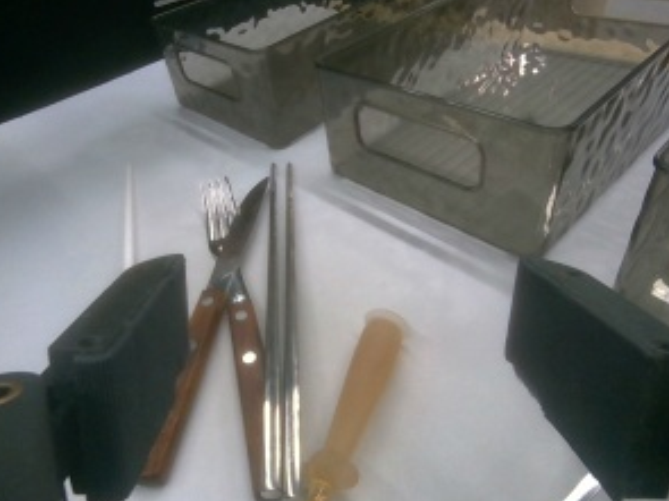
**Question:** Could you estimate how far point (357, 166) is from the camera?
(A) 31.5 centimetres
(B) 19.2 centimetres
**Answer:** A

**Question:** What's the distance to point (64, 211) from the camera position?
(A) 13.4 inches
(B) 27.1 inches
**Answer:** A

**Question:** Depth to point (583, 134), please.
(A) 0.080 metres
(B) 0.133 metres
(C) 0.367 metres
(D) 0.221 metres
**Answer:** D

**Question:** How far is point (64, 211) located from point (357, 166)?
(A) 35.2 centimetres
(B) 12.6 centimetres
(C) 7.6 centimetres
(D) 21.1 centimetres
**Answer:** D

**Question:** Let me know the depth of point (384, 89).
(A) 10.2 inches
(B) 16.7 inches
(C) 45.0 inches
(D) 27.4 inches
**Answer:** A

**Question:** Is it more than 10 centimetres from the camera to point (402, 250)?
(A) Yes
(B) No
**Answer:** A

